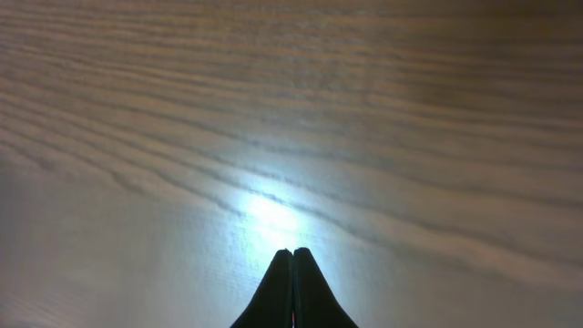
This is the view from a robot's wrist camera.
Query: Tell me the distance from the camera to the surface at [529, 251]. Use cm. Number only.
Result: 15.0
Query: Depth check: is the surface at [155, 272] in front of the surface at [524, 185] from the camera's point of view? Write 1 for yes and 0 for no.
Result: 0
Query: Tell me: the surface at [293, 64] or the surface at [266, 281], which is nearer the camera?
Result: surface at [266, 281]
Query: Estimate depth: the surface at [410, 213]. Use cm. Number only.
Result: 16.4
